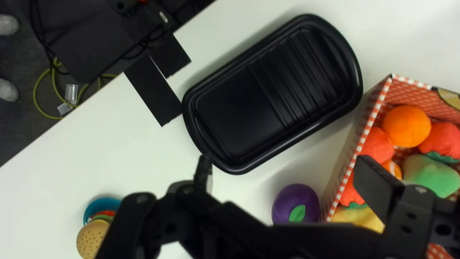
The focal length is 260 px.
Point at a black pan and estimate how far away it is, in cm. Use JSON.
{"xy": [248, 93], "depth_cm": 41.1}
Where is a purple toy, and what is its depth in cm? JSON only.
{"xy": [296, 203], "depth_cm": 37.4}
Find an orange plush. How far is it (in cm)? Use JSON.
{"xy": [406, 126], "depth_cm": 34.2}
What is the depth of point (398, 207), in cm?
9.6
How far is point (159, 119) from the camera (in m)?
0.437
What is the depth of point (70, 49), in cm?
47.8
